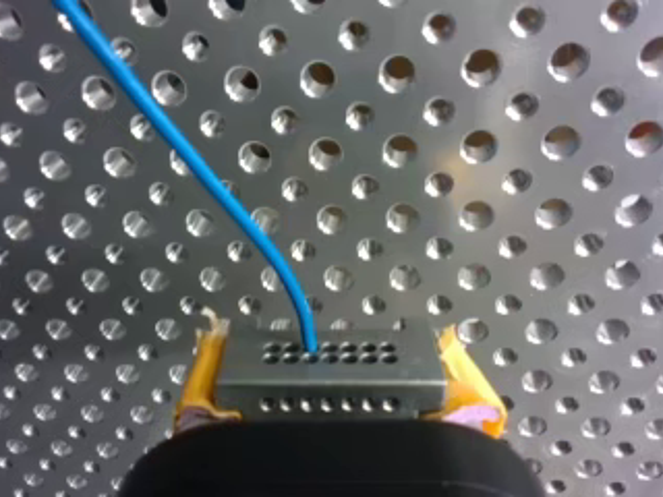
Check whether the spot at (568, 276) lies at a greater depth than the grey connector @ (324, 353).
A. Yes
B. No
A
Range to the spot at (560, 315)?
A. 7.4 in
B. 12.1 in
A
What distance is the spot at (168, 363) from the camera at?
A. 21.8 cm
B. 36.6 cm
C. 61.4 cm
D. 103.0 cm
A
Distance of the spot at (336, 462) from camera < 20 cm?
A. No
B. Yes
B
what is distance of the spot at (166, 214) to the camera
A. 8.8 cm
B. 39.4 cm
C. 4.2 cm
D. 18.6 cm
D
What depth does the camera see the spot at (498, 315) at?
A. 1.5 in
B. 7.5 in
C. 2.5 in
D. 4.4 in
B
